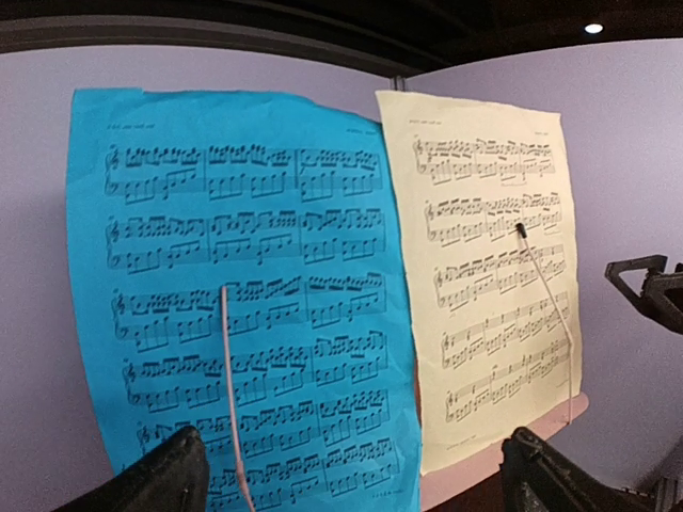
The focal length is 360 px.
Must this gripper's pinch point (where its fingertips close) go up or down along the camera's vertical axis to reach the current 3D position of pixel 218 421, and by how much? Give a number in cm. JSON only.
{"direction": "down", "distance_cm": 3.9}

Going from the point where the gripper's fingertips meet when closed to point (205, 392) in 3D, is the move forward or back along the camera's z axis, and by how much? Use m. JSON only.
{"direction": "forward", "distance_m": 0.095}

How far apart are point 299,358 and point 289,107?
0.152 m

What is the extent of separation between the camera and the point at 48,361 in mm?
369

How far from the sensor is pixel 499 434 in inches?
11.09

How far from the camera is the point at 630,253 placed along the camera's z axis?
539 mm

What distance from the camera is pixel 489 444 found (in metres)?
0.277

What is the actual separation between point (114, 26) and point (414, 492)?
8.791 ft

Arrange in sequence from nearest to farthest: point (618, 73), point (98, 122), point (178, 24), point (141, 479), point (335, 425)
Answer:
point (141, 479)
point (98, 122)
point (335, 425)
point (618, 73)
point (178, 24)

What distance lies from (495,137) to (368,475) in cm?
27.9

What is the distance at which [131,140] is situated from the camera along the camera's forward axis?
0.537 ft

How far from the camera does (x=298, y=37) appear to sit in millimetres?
2399

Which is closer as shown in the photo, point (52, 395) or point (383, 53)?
point (52, 395)

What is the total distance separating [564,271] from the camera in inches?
12.27

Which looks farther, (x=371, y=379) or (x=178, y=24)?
(x=178, y=24)

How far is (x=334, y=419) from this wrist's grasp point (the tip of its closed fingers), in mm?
136

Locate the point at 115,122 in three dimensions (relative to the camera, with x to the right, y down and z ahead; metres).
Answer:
(-0.129, -0.079, 0.157)

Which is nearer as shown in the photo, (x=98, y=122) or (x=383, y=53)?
(x=98, y=122)

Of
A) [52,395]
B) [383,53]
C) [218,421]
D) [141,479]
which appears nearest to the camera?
[141,479]

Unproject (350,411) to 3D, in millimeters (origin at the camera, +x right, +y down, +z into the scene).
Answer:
(0, 95, 225)

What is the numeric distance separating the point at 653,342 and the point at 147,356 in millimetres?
815

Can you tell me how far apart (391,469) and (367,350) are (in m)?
0.090

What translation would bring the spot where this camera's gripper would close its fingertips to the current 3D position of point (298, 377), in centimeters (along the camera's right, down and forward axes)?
(-3.3, 1.4, 11.7)

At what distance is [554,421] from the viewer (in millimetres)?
294

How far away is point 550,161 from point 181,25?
256.5 centimetres

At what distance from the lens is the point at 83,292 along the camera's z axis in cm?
15.7

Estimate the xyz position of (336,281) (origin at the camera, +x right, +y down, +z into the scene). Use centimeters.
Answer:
(-0.8, 0.9, 21.8)
